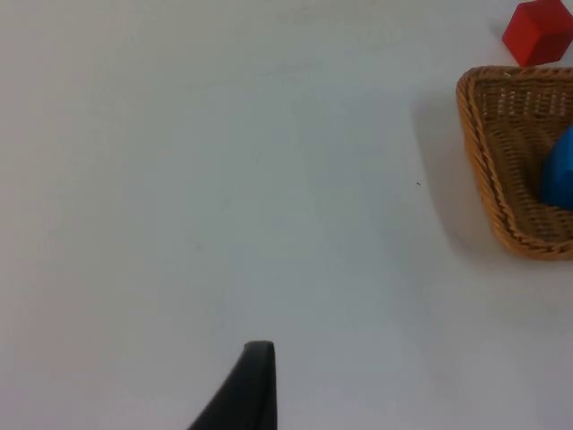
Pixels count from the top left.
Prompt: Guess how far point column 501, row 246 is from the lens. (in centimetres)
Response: 48.6 cm.

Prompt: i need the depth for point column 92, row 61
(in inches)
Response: 22.2 in.

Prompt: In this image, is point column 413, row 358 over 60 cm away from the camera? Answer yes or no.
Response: No.

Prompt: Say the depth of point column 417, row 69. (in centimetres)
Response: 58.9 cm.

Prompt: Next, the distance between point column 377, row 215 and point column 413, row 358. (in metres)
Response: 0.131 m.

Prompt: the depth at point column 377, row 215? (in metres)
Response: 0.494 m.

